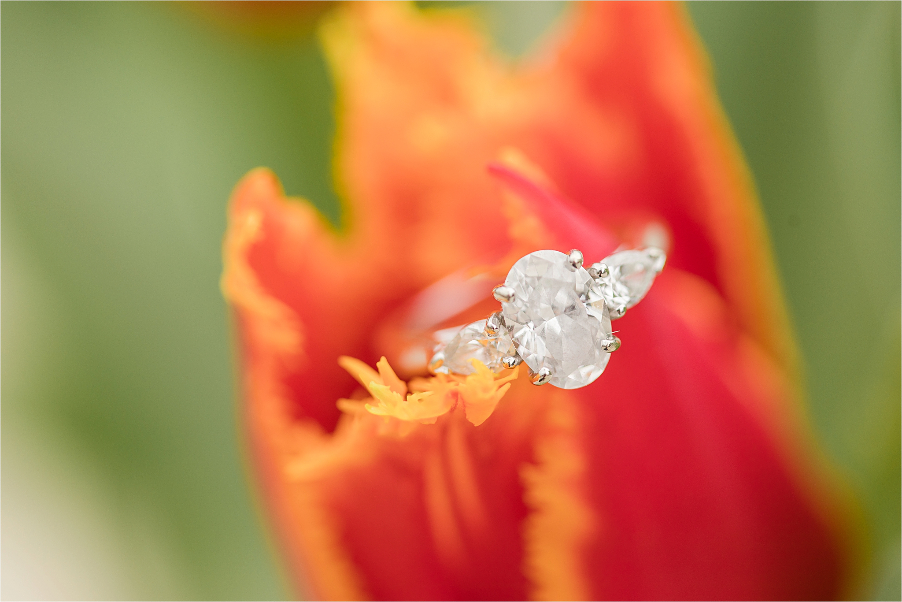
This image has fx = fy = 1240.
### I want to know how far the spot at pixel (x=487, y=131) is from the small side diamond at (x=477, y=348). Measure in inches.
0.7

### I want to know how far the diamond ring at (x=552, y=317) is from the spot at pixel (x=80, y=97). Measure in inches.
1.6

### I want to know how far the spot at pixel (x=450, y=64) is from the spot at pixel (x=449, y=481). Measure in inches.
1.2

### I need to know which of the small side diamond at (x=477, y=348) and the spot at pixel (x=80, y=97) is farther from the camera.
spot at pixel (x=80, y=97)

